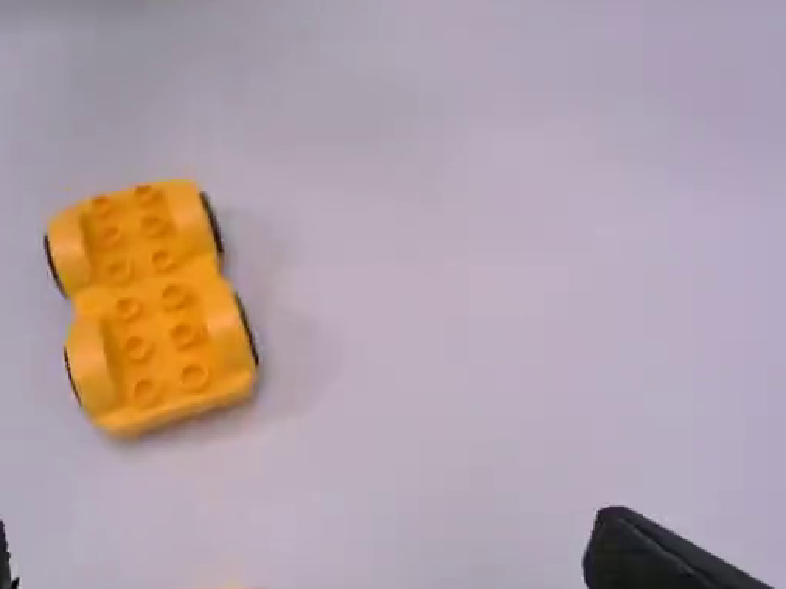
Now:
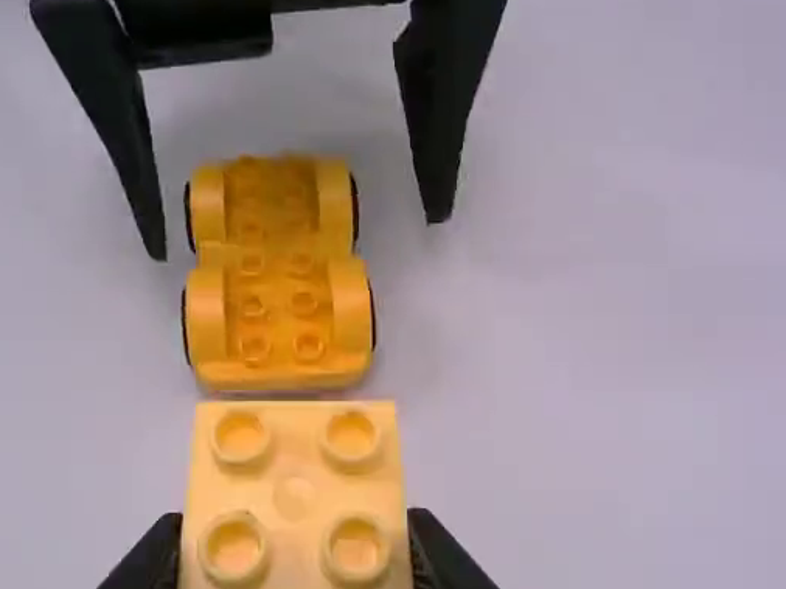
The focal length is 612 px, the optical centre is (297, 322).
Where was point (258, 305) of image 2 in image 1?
[139, 346]
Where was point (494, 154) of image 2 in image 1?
[339, 140]
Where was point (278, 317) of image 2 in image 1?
[161, 354]
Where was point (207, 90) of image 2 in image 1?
[48, 122]
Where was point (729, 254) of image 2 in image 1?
[556, 199]
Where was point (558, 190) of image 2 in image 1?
[402, 165]
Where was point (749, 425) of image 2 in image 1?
[589, 353]
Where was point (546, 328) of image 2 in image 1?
[409, 303]
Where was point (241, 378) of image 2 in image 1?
[137, 420]
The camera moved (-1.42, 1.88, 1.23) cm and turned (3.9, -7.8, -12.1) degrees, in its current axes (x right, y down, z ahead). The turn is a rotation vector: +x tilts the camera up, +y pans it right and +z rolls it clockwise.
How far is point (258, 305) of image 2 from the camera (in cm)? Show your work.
In image 1: (139, 346)
Lens distortion: small
Without the rotation = (139, 346) rotated by (-3.9, 7.8, 12.1) degrees = (219, 362)
Parallax in y = 362 − 305 = 57 px
Pixels from centre = 362 − 322 = 40 px
Depth = (focal length × move down − pixels from centre × move ahead) ÷ parallax = (612 × 1.88 − 40 × 1.23) ÷ 57 = (1150.56 − 49.2) ÷ 57 = 1101.36 ÷ 57 = 19.3 cm
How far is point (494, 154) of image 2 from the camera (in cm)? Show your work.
In image 1: (339, 140)
Lens distortion: small
Without the rotation = (339, 140) rotated by (-3.9, 7.8, 12.1) degrees = (455, 202)
Parallax in y = 202 − 154 = 48 px
Pixels from centre = 202 − 322 = -120 px
Depth = (focal length × move down − pixels from centre × move ahead) ÷ parallax = (612 × 1.88 − (-120) × 1.23) ÷ 48 = (1150.56 − (-147.6)) ÷ 48 = 1298.16 ÷ 48 = 27.0 cm
